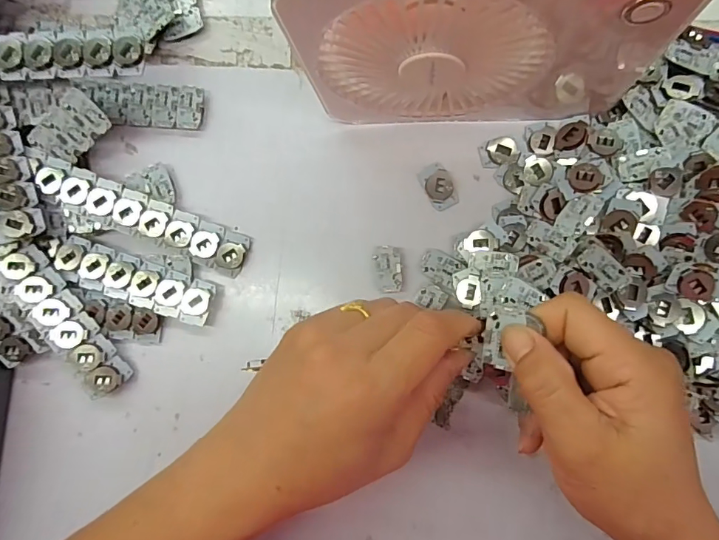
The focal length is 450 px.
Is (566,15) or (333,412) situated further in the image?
(566,15)

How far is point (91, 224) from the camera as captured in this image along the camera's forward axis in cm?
31.9

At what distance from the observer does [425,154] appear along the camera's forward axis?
0.299 meters

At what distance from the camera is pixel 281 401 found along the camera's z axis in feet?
0.665

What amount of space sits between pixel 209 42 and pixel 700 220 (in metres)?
0.339

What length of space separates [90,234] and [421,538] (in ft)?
0.982

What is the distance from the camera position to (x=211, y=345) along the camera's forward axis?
0.315 m

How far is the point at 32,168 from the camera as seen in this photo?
31.3 centimetres

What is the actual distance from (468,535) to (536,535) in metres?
0.042

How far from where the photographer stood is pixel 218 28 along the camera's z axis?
32.9 centimetres

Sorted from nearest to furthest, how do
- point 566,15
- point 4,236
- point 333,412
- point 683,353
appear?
point 333,412
point 683,353
point 566,15
point 4,236

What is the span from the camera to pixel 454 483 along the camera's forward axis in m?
0.287

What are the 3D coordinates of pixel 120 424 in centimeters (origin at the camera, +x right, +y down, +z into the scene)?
(-16.1, 10.4, 31.9)

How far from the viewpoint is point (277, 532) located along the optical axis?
0.988 ft

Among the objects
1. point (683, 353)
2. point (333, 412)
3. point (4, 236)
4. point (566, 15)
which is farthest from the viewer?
point (4, 236)

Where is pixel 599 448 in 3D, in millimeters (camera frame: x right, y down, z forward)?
(96, 71, 174)

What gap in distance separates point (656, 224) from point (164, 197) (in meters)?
0.316

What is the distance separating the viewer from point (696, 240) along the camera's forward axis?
252mm

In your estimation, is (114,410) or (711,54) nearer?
(711,54)

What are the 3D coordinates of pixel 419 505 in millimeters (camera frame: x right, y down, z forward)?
(39, 150, 288)

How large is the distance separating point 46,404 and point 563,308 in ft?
1.118

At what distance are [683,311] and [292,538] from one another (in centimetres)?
28.0
